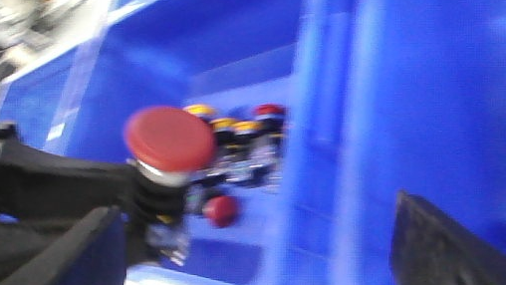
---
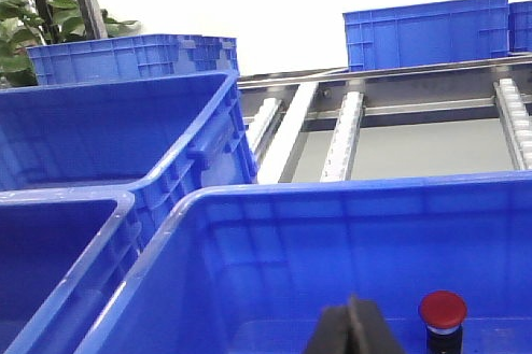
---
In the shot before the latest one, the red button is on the left.
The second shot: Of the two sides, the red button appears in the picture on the right.
